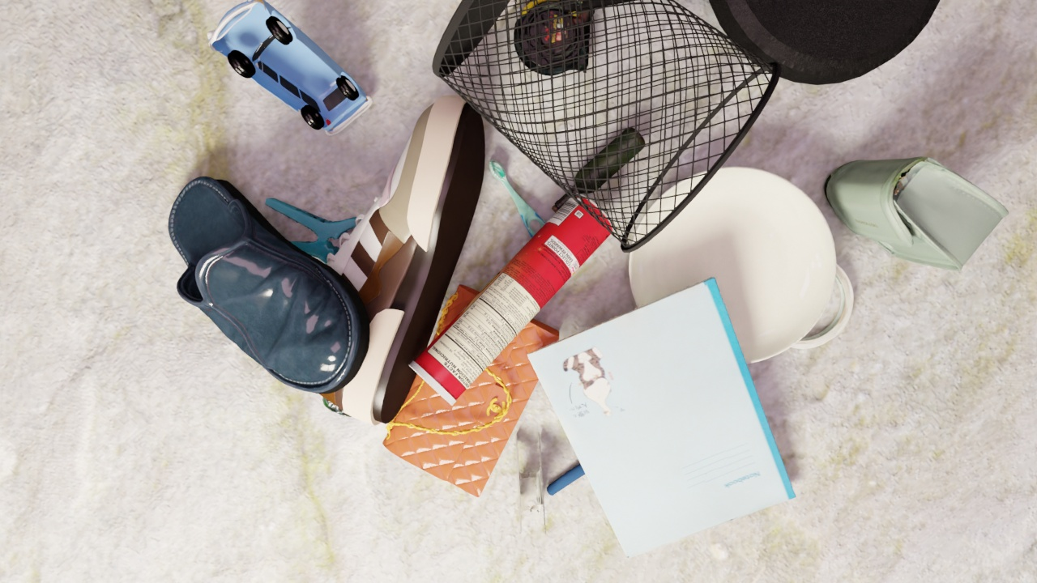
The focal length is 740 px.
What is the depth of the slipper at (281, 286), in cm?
62.6
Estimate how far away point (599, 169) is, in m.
0.682
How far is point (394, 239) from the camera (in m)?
0.601
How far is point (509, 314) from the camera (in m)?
0.633
